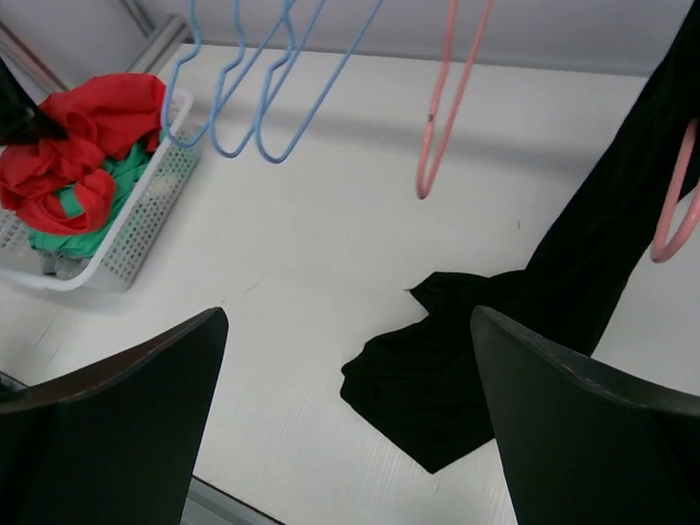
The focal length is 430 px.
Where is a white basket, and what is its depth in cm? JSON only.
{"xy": [115, 263], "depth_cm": 57.4}
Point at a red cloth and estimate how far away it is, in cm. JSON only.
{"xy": [113, 112], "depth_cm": 60.3}
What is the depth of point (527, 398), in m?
0.10
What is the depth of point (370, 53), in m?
0.77
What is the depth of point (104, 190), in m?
0.56
